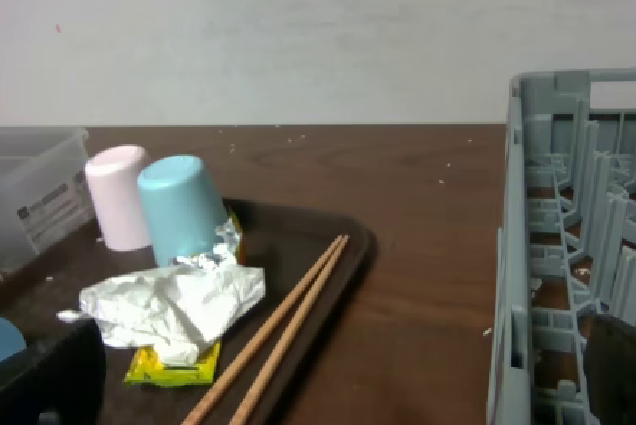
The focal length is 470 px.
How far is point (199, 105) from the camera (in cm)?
70.7
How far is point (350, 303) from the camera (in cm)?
34.8
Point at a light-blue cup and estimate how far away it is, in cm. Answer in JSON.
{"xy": [182, 200], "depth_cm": 37.7}
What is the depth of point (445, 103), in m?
0.593
